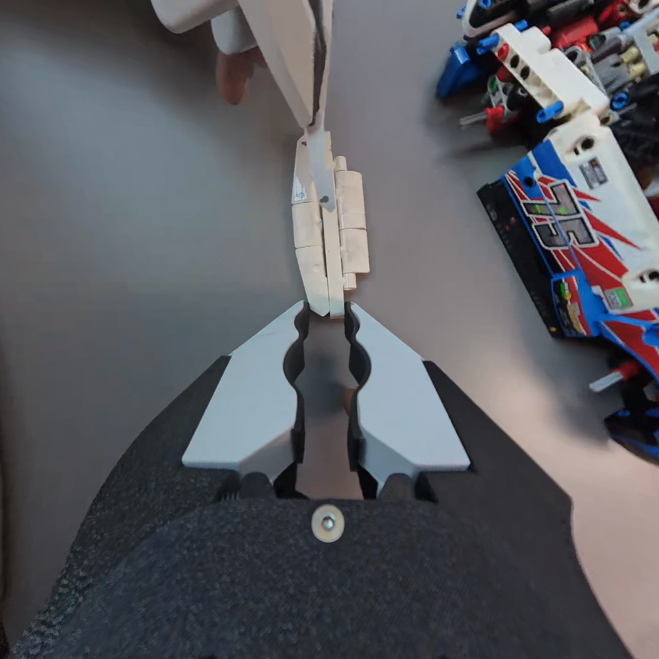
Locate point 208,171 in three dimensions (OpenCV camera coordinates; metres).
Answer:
(-0.067, -0.088, 0.154)

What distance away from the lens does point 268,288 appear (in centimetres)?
15.4

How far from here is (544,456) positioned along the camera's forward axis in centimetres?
16.0

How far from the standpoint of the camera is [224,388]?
3.24 inches

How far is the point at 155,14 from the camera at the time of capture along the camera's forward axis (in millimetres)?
154

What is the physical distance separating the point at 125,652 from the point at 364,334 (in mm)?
91

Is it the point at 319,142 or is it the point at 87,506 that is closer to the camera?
the point at 319,142

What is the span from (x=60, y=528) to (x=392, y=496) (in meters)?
0.190

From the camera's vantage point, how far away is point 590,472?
16.0 cm

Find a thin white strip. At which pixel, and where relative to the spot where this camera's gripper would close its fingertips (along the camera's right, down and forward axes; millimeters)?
[322, 171], offset (-3, -52, -37)

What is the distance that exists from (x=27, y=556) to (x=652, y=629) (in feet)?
1.137

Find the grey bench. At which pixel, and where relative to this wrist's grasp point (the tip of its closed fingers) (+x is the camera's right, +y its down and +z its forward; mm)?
(142, 214), offset (-102, -49, -1)

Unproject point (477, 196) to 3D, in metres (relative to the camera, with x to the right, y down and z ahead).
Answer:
(0.087, -0.078, 0.162)

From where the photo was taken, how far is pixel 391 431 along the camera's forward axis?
7.0 centimetres

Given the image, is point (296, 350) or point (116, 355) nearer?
point (296, 350)

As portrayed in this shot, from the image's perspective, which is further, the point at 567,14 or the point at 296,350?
the point at 567,14

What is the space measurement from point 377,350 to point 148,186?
15.5 cm

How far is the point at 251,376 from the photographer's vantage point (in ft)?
0.285

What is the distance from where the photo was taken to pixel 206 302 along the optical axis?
0.152 metres
